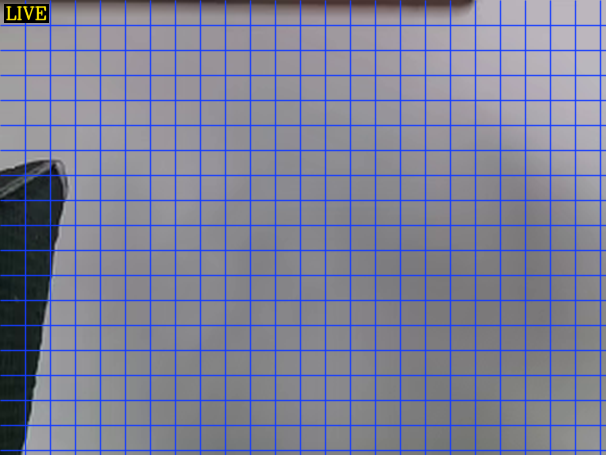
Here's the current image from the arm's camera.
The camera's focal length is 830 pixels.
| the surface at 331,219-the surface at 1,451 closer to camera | surface at 1,451 |
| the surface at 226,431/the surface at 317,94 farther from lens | surface at 317,94 |
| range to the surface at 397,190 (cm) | 18 |
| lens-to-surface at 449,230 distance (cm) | 18 |
